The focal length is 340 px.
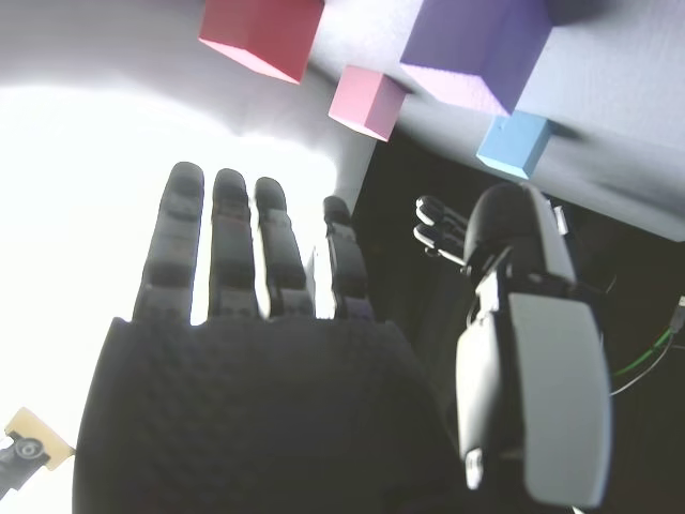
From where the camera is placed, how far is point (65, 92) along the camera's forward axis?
33.6 cm

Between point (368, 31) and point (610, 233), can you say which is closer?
point (368, 31)

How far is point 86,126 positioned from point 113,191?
78 mm

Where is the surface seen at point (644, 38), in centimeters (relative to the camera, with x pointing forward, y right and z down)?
(15.8, 15.1, -12.0)

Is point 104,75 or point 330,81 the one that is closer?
point 104,75

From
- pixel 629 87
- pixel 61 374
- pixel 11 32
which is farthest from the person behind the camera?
pixel 61 374

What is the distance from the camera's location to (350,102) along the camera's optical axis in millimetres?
427

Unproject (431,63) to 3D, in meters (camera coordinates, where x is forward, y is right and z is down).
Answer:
(0.173, 0.046, -0.110)

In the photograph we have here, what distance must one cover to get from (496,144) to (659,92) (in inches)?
6.25

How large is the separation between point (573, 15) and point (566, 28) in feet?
0.045

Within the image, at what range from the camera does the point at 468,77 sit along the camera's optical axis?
162 mm

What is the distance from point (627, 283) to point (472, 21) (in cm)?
79.0

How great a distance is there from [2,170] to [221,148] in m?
0.246

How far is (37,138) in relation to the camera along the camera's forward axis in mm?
337

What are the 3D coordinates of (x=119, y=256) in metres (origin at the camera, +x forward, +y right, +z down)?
(0.444, -0.299, -0.026)

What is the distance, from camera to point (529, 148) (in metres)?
0.333

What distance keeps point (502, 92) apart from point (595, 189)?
46.5cm

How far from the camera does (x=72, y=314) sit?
43.2 cm

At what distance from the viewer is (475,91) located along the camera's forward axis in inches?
6.87

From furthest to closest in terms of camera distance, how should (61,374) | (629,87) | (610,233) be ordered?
(610,233) > (61,374) > (629,87)

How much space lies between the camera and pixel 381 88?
40.9 centimetres

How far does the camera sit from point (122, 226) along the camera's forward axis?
432 mm

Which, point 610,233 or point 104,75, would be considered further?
point 610,233
